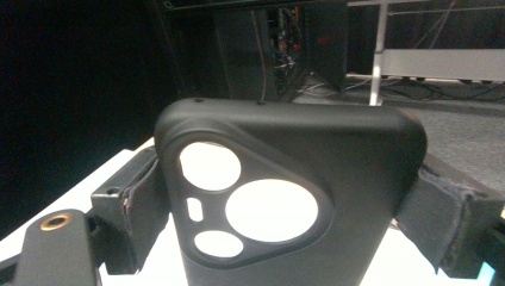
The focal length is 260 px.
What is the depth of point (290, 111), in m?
0.072
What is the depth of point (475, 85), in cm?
164.5
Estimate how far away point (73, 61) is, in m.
1.011
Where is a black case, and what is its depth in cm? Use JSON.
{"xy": [345, 150], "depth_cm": 7.3}
